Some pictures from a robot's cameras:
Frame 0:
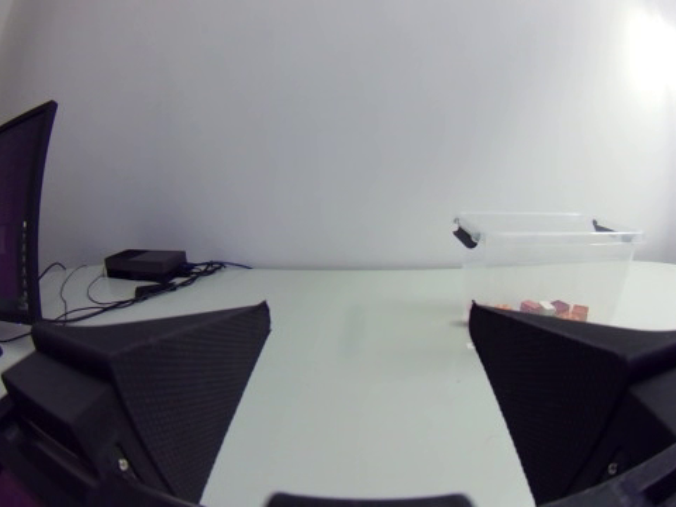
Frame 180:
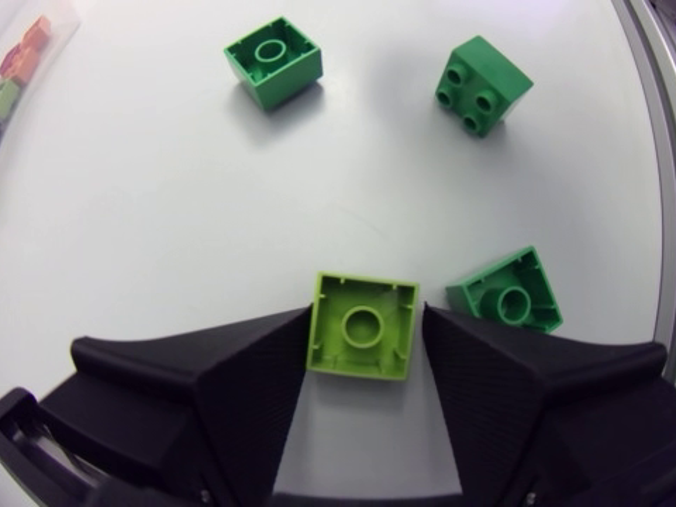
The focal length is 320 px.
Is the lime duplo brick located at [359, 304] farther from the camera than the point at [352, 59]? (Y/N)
N
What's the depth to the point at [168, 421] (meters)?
0.038 metres
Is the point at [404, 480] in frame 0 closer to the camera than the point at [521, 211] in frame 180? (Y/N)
N
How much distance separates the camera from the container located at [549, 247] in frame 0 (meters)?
0.326 metres
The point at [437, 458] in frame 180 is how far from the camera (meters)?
0.109 metres
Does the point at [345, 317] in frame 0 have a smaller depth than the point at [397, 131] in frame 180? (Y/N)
N
